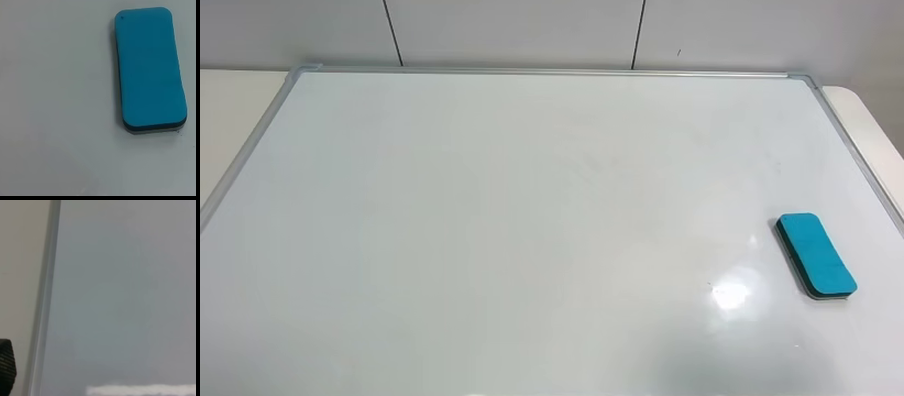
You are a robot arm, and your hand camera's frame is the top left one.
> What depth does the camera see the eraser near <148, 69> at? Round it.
43 centimetres
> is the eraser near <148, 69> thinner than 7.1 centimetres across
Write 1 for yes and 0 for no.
1
